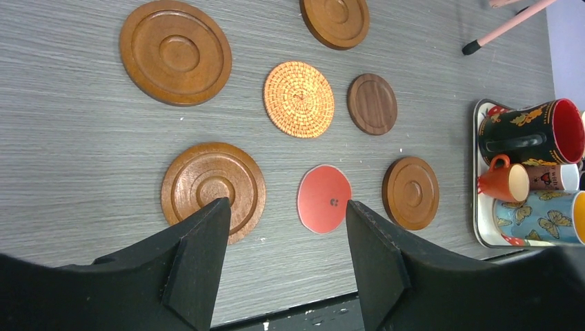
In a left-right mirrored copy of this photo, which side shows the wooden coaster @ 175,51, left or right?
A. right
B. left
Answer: A
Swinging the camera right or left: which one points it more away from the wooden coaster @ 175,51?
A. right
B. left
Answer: A
